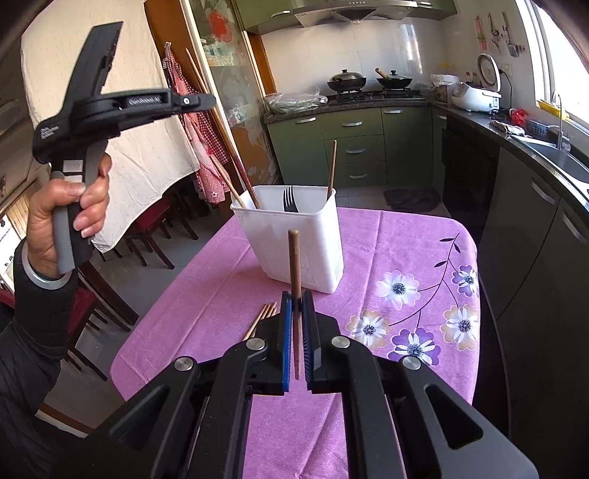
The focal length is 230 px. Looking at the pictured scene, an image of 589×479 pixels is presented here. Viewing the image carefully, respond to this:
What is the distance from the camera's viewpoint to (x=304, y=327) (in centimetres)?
9.1

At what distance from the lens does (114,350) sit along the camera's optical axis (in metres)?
1.167

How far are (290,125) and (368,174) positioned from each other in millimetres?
731

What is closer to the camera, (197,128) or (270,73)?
(197,128)

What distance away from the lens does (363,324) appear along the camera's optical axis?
29.5 cm

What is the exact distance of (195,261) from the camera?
0.511m

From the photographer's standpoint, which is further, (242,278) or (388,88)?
(388,88)

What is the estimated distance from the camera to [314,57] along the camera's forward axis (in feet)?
5.195

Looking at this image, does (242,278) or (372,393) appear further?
(242,278)

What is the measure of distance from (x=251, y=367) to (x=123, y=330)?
1.918 m

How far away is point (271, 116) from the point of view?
1.602 metres

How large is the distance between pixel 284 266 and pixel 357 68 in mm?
2082

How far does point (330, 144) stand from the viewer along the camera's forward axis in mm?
1638

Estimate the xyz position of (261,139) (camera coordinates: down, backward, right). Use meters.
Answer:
(-0.751, -1.588, -0.248)

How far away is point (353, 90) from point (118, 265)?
2975 millimetres

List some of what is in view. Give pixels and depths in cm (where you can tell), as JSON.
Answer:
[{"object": "white cloth", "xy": [53, 61]}, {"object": "fork", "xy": [290, 200], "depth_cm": 32.4}, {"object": "holder", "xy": [313, 246], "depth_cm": 28.7}, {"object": "pink tablecloth", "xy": [369, 259], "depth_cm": 38.6}]

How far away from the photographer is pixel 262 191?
343 mm

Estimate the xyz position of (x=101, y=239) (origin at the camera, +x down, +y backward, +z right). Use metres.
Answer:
(-0.005, -0.716, -0.823)
